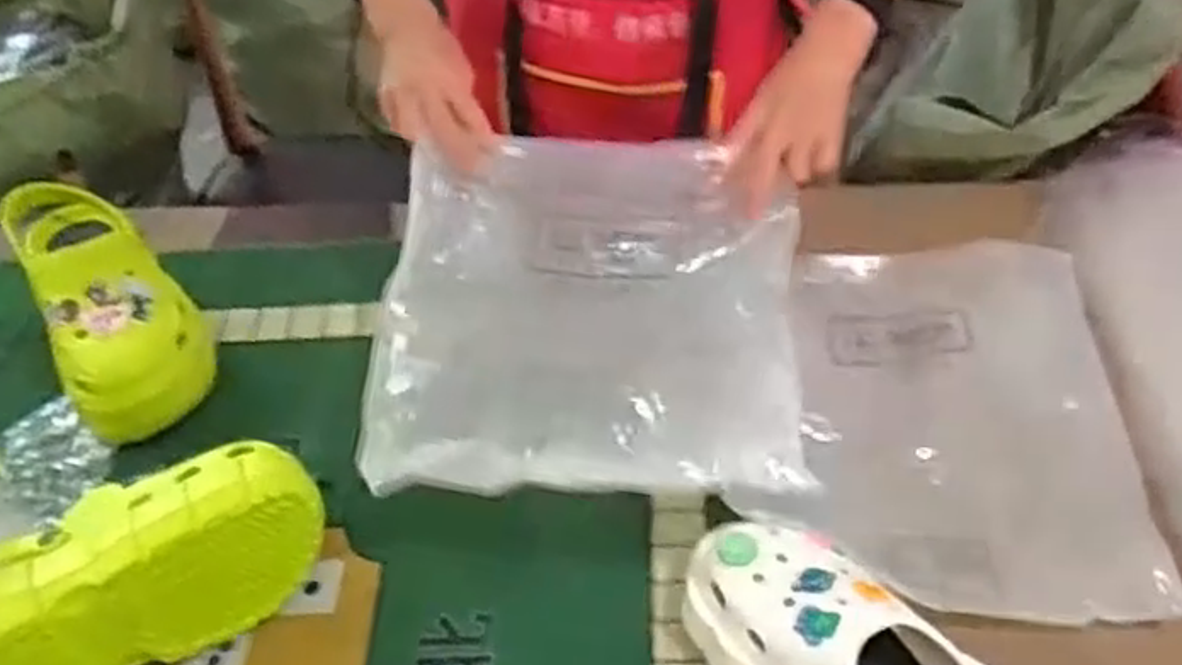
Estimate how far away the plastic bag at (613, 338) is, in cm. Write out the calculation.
Opposite edges: (366, 376), (799, 376)
Real span ≈ 31.8 cm
Apparent span = 799 − 366 = 433 px
Focal length ≈ 1140 px
Depth = focal length × real span ÷ apparent span = 1140 × 31.8 ÷ 433 = 83.7 cm
